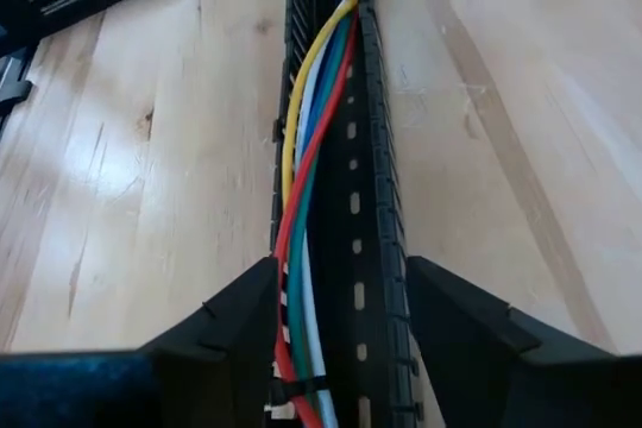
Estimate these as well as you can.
What's the distance between the gripper's fingertips and the tray seen at (370, 226)? Measure in centimeters. Number only. 8
